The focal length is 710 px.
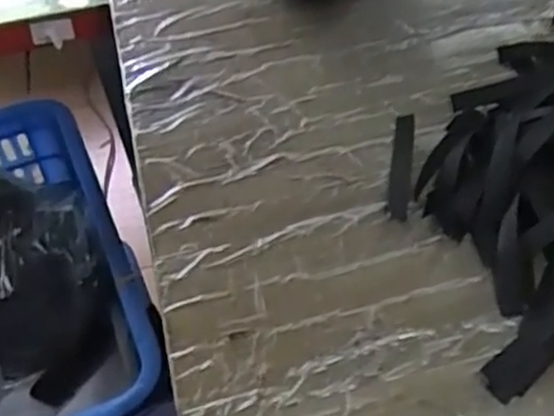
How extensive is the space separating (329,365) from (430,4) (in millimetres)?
348

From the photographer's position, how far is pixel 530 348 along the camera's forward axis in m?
0.421

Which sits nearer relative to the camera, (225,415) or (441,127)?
(225,415)

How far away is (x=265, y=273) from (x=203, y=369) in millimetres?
74

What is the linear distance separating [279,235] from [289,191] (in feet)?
0.125

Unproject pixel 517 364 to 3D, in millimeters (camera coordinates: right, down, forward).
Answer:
(139, 90, 415)

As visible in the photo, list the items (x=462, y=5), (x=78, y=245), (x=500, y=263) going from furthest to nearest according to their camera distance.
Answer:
(x=78, y=245) > (x=462, y=5) > (x=500, y=263)

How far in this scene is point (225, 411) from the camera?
0.407 metres

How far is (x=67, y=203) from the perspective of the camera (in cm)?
75.2

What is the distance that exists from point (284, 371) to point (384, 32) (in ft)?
1.022

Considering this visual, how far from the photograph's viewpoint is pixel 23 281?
0.710 m

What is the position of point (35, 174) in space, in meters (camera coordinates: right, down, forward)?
(-0.301, -0.043, 0.888)

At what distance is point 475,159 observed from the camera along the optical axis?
496 mm

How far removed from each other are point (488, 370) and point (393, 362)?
54 millimetres

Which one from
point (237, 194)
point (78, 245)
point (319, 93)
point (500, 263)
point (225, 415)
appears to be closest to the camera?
point (225, 415)

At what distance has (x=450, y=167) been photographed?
1.634 feet

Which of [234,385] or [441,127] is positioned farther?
[441,127]

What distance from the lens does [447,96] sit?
540 mm

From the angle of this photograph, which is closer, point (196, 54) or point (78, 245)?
point (196, 54)

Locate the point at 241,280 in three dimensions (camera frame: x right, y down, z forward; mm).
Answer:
(-23, 46, 458)

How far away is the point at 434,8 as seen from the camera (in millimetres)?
610

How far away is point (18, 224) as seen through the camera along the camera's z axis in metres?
0.721

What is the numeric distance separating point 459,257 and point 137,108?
0.269m
